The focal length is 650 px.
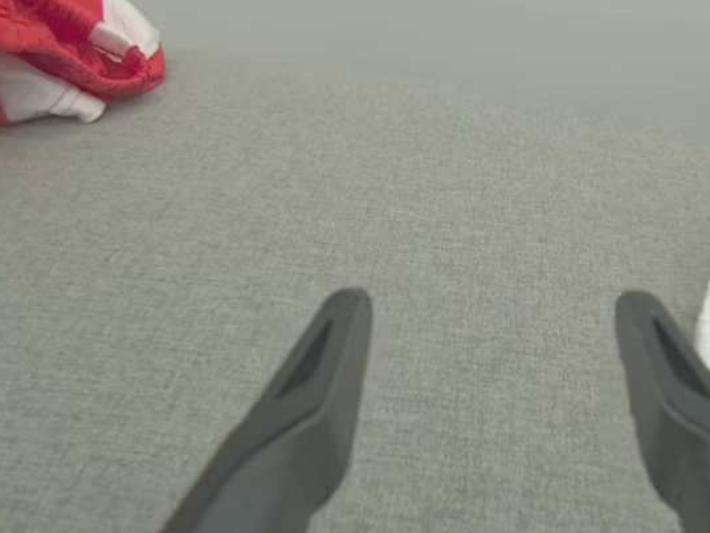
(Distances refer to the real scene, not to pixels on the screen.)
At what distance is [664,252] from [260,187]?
0.570 feet

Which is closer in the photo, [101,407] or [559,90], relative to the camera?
[101,407]

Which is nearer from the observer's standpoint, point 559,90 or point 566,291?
point 566,291

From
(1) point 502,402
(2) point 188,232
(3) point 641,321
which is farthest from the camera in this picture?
(2) point 188,232

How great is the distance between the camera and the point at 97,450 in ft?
0.632

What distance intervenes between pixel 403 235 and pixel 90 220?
11.8 centimetres

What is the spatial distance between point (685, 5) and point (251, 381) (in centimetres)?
61.6

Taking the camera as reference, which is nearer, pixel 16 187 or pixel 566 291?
pixel 566 291

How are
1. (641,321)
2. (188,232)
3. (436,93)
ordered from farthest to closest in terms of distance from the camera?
(436,93), (188,232), (641,321)

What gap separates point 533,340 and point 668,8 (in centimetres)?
55.4

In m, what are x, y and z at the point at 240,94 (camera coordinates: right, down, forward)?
(-0.060, -0.094, 0.379)

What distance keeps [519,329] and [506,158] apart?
0.421 feet

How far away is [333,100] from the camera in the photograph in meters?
0.374

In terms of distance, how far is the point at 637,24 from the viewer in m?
0.628

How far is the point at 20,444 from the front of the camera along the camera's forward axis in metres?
0.196

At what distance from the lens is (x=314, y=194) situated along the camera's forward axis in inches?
11.39

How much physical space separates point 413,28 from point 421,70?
0.048 metres

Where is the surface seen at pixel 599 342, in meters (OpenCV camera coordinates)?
(0.083, 0.027, 0.212)

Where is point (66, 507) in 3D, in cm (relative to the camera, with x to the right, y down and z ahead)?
(-7.0, 6.0, 18.1)

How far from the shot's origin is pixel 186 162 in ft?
1.021

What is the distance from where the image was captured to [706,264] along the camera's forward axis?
244mm

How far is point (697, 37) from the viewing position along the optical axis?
2.022 feet

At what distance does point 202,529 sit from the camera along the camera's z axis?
0.069 metres
